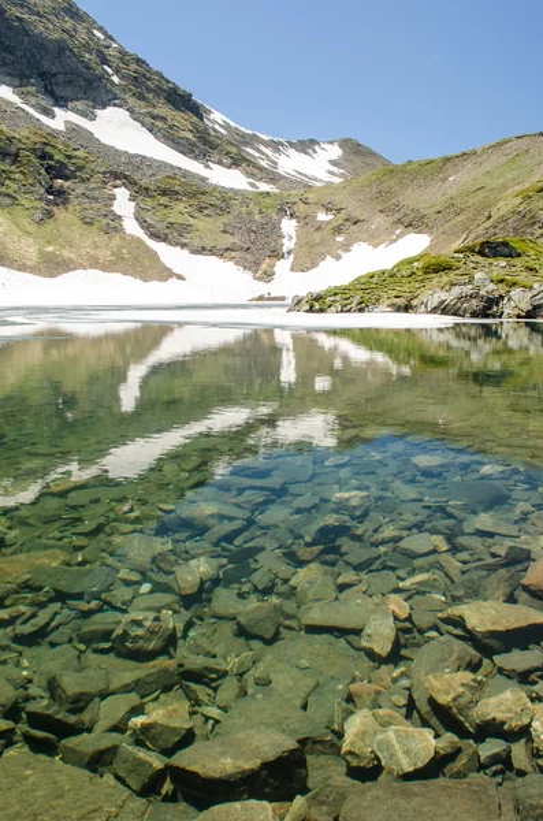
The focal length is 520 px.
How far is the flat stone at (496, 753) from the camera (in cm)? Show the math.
Opposite edges: (478, 752), (510, 752)
Physical size ~ 23.4 cm
Size in pixels = 510 - 478 = 32 px
Distance = focal length * physical size / size in pixels = 520 * 23.4 / 32 = 380.2 cm
